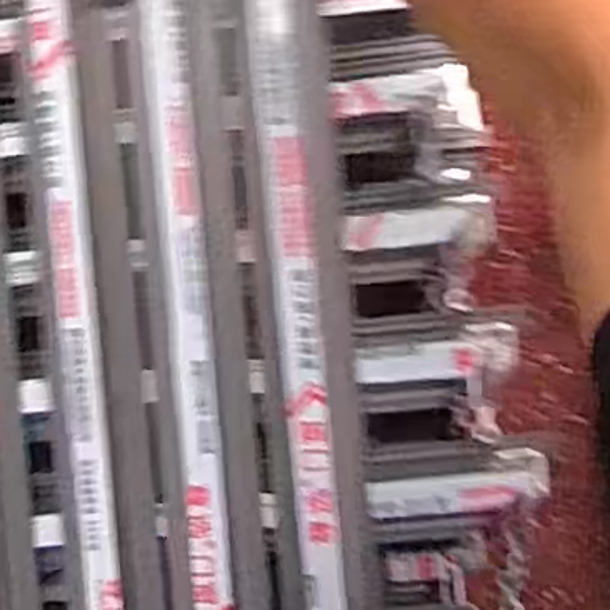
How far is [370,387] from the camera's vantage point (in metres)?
0.52

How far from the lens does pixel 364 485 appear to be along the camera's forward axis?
1.696 feet

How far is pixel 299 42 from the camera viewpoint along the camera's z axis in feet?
1.71

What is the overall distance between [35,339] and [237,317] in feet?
0.40

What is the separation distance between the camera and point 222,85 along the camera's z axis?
54.0 centimetres

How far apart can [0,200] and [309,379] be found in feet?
0.66

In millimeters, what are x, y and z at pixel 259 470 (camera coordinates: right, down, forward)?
(-25, 91, 527)

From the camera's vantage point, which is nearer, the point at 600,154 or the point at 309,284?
the point at 600,154

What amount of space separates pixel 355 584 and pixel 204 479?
97mm

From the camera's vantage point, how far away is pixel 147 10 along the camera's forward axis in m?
0.52

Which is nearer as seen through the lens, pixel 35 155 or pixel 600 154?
pixel 600 154

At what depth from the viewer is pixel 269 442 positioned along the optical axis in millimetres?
523

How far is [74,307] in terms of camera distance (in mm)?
517

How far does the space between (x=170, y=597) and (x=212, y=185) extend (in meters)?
0.23

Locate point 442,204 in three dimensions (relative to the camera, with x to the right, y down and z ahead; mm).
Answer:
(74, -54, 532)

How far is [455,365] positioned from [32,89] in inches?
10.59

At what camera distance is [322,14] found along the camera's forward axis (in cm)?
52.5

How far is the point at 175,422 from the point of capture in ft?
1.71

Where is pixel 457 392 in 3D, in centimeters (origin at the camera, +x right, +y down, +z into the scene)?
(8.2, 4.7, 52.2)

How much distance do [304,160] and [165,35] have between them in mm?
97
